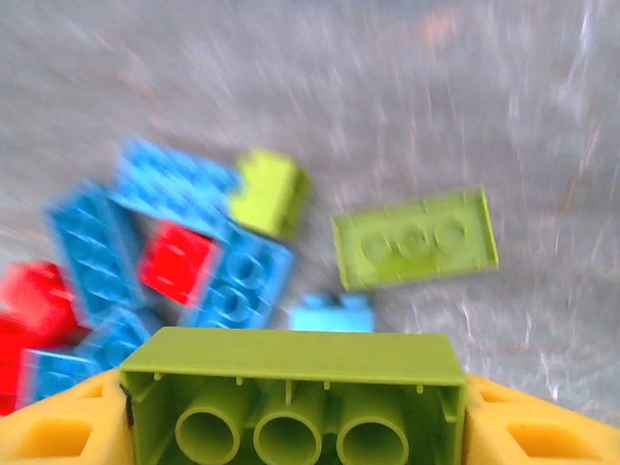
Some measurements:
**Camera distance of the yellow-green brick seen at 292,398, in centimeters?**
~8.0 cm

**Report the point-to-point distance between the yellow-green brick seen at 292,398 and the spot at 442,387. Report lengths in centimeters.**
~2.8 cm

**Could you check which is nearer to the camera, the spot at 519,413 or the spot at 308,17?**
the spot at 519,413

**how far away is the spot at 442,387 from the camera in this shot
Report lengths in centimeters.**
~8.0 cm

